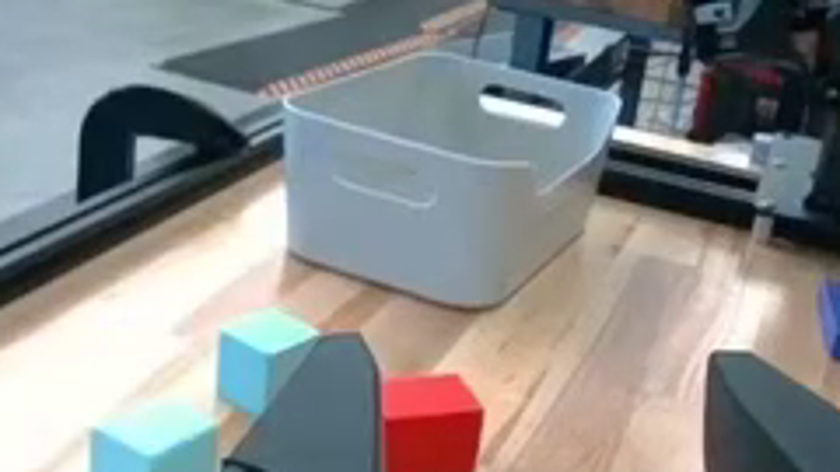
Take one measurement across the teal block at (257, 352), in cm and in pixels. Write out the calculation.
Real size ≈ 4.1 cm
Endpoints: (227, 403), (281, 313)
Size in the image = sqrt((281 - 227)^2 + (403 - 313)^2) = 105 px
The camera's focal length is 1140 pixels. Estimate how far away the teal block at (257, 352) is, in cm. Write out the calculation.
Depth = focal length * real size / size in the image = 1140 * 4.1 / 105 = 44.5 cm
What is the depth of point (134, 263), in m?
0.555
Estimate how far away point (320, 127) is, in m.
0.558
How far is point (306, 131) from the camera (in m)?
0.563
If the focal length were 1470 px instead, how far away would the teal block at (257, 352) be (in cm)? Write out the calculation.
Depth = focal length * real size / size in the image = 1470 * 4.1 / 105 = 57.4 cm
